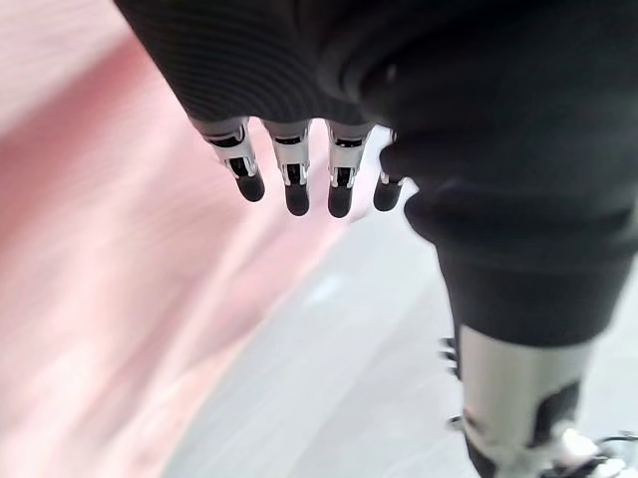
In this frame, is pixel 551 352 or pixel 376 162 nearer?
pixel 551 352

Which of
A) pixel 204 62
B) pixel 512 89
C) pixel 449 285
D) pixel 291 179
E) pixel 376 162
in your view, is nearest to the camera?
pixel 512 89

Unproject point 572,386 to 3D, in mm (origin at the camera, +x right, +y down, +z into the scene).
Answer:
(77, 41, 98)

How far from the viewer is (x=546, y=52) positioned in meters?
0.04

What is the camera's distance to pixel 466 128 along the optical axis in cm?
5.4

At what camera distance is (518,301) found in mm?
76

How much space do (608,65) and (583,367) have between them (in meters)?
0.09

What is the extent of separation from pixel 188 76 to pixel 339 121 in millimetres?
39

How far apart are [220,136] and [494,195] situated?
0.318ft

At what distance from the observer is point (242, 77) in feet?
0.23

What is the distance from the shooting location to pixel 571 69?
1.66 inches

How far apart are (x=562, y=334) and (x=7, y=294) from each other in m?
0.26

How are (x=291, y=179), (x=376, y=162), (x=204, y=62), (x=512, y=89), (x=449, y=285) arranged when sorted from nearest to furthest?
(x=512, y=89)
(x=204, y=62)
(x=449, y=285)
(x=291, y=179)
(x=376, y=162)

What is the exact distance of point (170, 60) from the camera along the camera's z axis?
69 mm

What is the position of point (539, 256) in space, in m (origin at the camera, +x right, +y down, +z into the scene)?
(0.043, 0.000, 0.064)

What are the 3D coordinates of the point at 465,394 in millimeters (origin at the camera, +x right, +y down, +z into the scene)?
(52, 52, 118)

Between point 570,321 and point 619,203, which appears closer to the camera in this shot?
point 619,203

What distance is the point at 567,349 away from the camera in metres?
0.09

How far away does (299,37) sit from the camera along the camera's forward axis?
5.7 centimetres

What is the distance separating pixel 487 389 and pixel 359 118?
100 mm

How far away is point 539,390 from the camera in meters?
0.10

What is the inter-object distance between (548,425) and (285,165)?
149 millimetres
